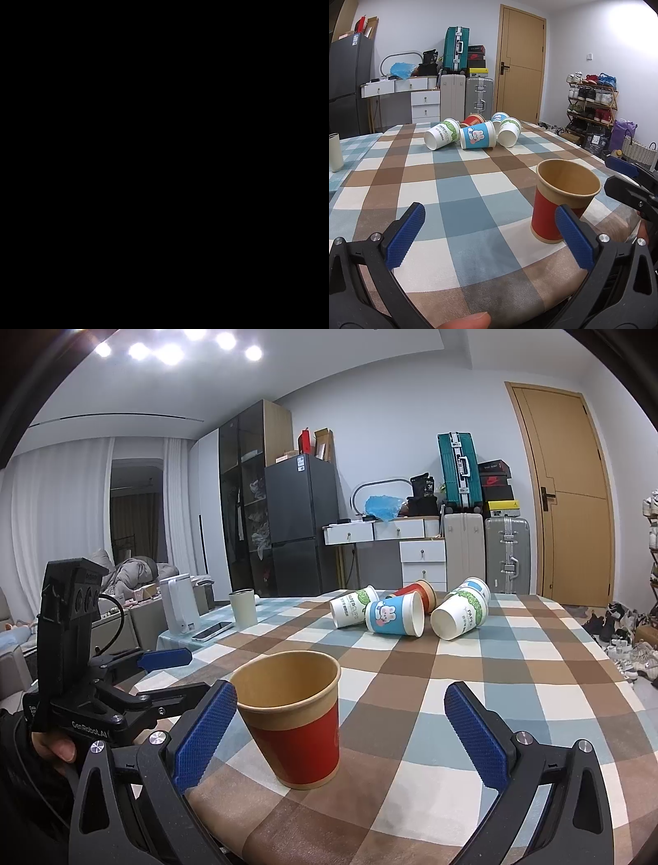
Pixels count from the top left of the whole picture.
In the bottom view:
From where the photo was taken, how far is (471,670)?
0.906ft

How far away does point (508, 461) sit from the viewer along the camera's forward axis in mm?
1578

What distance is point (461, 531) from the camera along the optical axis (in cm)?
159.8

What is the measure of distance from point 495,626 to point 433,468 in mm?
2105

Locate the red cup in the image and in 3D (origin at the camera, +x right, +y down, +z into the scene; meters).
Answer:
[294,720], at (-0.024, 0.057, 0.125)

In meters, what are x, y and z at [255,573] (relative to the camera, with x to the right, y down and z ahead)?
(-0.941, -0.462, 2.686)

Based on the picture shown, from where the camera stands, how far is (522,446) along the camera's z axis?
1453 millimetres

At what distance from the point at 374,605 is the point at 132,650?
14.03 inches

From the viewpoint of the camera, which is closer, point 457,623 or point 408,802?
point 408,802

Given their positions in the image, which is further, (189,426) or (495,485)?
(189,426)

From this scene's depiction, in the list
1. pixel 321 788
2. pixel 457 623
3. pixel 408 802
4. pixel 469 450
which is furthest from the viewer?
pixel 469 450

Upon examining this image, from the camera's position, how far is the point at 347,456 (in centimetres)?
221.9

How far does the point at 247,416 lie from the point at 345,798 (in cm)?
322.2

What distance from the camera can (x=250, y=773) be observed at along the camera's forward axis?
165 millimetres

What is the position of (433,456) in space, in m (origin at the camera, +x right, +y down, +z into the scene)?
(0.851, -1.445, 1.871)

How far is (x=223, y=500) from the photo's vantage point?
2.553 metres

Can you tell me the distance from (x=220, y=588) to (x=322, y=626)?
2.870 m

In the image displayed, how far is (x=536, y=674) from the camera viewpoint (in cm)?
23.5
